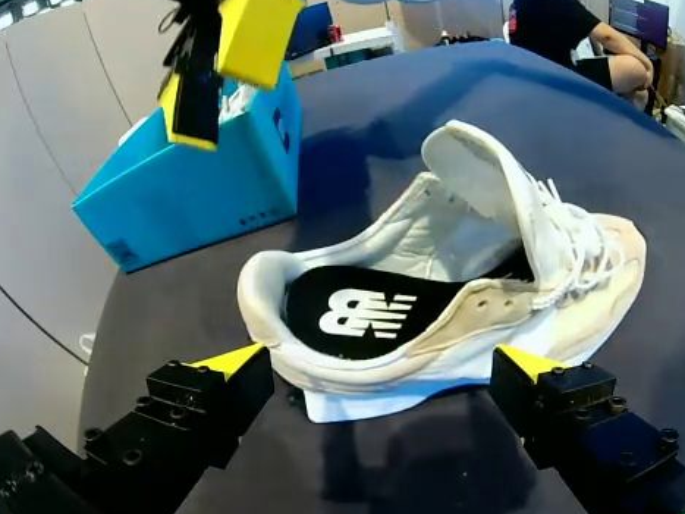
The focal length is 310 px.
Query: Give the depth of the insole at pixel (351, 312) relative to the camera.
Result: 6.9 in
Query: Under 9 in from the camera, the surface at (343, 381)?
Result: Yes
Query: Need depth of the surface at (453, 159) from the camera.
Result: 5.1 in
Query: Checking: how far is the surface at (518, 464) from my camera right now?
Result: 5.6 in
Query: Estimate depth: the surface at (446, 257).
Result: 7.6 in
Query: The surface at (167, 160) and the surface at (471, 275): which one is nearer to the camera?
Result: The surface at (471, 275)
